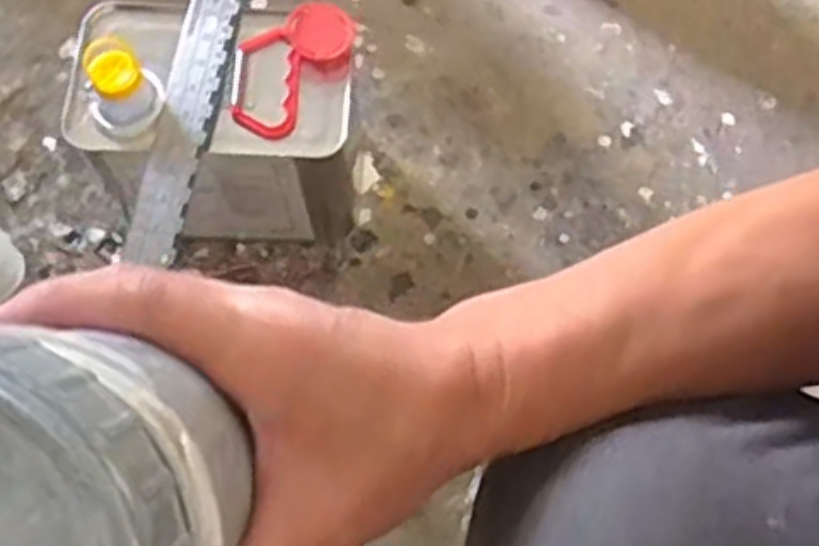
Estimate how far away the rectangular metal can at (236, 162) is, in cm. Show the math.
Edge pixels: (60, 123), (354, 123)
Physical size ≈ 21.1 cm
Apparent size = 354 − 60 = 294 px
Focal length ≈ 970 px
Distance from the camera = focal length × physical size / apparent size = 970 × 21.1 / 294 = 69.6 cm
